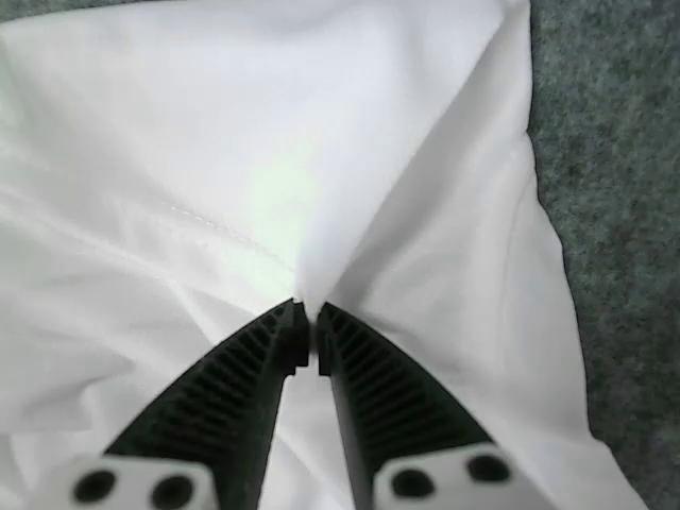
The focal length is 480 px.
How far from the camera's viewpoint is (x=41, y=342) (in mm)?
168

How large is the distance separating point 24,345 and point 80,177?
0.208ft

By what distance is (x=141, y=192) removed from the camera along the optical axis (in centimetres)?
15.4

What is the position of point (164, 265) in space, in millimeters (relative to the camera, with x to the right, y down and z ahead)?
(-55, 5, 158)

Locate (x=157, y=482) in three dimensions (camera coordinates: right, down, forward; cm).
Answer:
(-2.6, 3.5, 7.2)

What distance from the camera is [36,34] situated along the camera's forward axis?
0.460 feet

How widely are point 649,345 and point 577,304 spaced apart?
2.4cm

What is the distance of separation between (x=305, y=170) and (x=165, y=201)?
0.047m

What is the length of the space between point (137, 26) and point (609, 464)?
0.193 meters

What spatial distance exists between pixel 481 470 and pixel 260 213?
97 mm

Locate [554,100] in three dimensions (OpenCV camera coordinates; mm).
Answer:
(57, -39, 126)

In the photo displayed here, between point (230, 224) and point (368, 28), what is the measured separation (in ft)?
0.230

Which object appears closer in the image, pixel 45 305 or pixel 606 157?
pixel 606 157

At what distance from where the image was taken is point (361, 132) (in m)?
0.138

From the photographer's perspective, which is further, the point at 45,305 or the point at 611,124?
the point at 45,305

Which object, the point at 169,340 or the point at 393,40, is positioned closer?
the point at 393,40

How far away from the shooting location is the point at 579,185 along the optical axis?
0.429 feet

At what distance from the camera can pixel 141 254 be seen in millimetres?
159

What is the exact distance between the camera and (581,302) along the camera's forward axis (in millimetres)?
140

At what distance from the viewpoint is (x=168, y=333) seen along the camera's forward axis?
0.162 metres

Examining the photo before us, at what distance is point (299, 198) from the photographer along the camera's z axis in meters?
0.147
